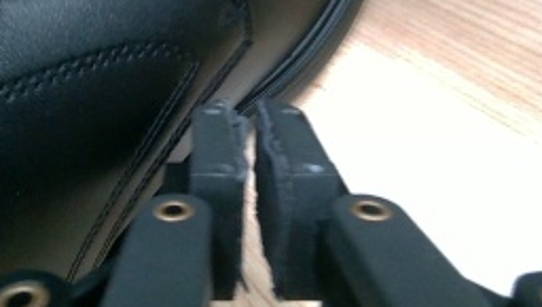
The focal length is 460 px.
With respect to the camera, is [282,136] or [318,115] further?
[318,115]

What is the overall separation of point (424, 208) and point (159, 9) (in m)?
0.101

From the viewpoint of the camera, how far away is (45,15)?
0.082 m

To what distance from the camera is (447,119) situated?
6.10 inches

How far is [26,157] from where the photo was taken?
0.292 ft

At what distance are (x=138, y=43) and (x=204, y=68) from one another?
2.0 cm

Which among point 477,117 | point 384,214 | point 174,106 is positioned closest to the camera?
point 384,214

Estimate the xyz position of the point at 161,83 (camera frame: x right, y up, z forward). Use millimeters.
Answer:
(-22, 14, 91)

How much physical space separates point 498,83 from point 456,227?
49 millimetres

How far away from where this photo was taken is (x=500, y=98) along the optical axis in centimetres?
15.5

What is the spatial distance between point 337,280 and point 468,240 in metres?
0.085

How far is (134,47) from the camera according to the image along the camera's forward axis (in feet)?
0.274

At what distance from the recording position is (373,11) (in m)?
0.171

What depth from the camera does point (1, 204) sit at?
74 millimetres

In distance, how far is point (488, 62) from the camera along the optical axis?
0.160 m

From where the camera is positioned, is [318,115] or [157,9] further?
[318,115]

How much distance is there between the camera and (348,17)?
0.544 ft

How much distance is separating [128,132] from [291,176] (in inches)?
1.35

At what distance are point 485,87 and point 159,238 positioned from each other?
0.425 feet

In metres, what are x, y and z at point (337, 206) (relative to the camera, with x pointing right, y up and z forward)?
(0.010, -0.008, 0.075)

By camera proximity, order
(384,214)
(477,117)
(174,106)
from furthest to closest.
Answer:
(477,117), (174,106), (384,214)

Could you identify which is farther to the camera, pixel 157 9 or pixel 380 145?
pixel 380 145

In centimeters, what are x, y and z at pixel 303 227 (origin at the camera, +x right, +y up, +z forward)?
(0.5, -1.2, 7.9)
